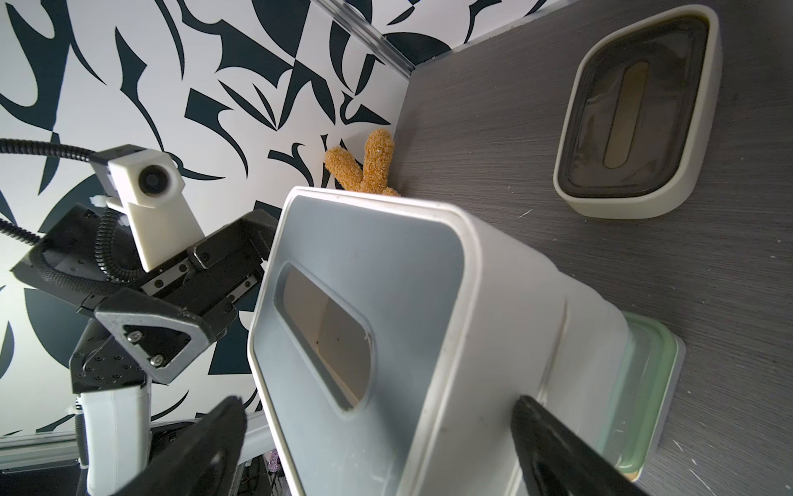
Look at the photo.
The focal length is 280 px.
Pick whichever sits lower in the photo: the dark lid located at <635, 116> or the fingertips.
The fingertips.

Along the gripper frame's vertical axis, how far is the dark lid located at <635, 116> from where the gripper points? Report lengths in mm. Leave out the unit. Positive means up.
75

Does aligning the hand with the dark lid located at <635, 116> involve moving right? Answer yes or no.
Yes.

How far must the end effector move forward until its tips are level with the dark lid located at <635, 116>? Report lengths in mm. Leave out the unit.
271

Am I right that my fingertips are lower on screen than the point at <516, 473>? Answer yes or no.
No.

